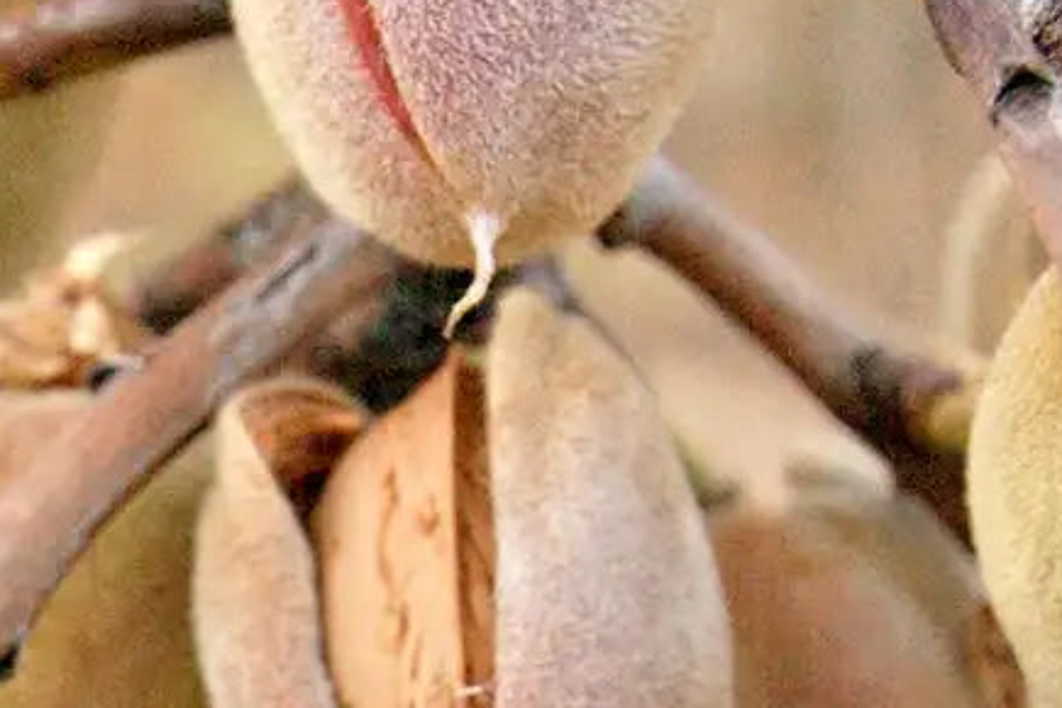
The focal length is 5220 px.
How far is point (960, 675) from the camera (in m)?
0.266
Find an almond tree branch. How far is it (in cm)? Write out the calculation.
Position in the image: (806, 330)
Opposite edges: (635, 186), (960, 460)
Apparent size = √((960 - 635)² + (460 - 186)²) = 425 px
Physical size ≈ 2.2 cm
Depth = focal length · physical size / apparent size = 5220 · 2.2 / 425 = 27.0 cm
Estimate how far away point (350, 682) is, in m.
0.241
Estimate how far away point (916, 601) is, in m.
0.267
